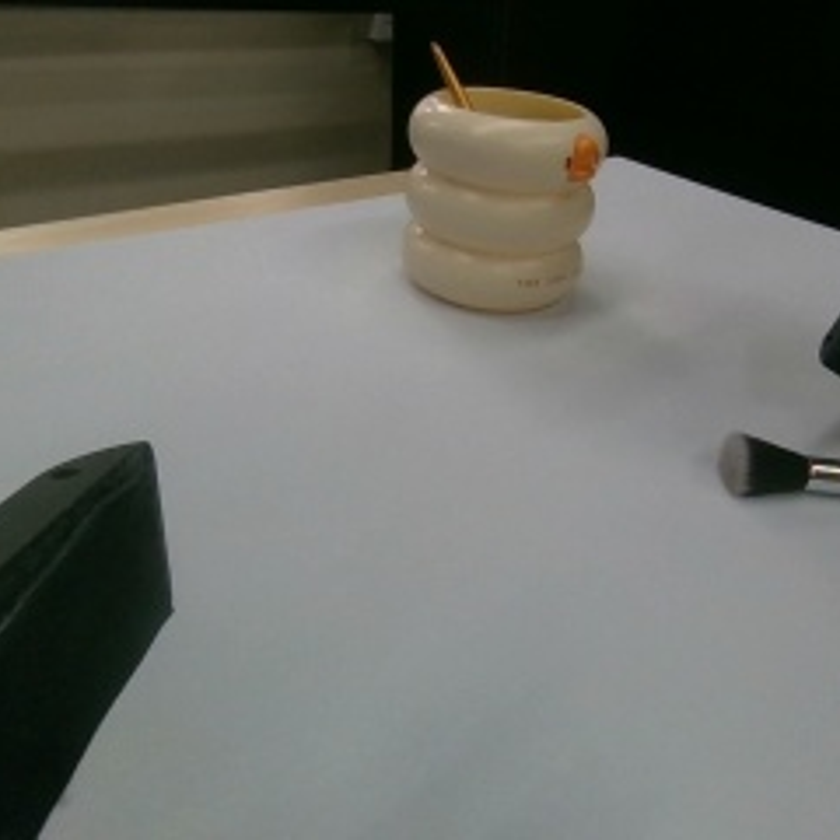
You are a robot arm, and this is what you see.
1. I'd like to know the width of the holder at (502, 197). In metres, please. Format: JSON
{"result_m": 0.095}
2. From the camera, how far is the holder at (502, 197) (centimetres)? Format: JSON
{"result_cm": 36.8}
